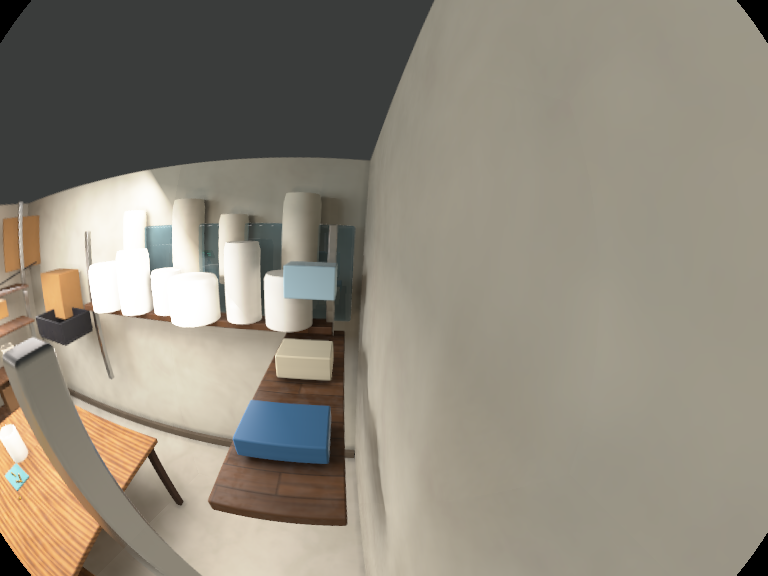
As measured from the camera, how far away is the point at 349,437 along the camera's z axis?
7.519 feet

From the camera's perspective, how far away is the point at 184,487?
1.47m

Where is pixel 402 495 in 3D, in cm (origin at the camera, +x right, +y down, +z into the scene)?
(3.7, 41.7, 44.1)

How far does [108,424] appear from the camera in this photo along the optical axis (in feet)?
3.62

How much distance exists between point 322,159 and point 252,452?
177.4 centimetres

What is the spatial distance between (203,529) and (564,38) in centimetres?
267.6

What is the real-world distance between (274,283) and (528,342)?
147.5cm

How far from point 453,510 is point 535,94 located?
15.19 inches

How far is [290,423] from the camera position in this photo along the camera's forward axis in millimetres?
776

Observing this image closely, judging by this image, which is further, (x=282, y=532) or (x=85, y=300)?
(x=85, y=300)

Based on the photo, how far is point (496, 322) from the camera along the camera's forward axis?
7.92 inches

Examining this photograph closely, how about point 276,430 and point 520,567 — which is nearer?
point 520,567

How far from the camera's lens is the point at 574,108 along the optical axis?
0.343 ft

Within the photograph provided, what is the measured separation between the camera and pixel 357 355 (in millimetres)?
2108

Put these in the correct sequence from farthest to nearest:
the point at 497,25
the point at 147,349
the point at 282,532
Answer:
the point at 147,349 → the point at 282,532 → the point at 497,25

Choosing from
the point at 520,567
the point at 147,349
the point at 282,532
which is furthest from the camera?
the point at 147,349

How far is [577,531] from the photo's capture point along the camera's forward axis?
7.6cm

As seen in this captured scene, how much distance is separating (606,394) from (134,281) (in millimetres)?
2222

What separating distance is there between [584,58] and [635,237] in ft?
0.35

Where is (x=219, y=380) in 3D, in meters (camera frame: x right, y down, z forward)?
(-1.440, 0.810, 2.011)

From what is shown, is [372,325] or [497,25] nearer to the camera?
[497,25]

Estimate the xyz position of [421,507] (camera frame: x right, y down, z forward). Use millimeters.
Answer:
(57, 335, 323)

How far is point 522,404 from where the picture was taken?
0.15 metres
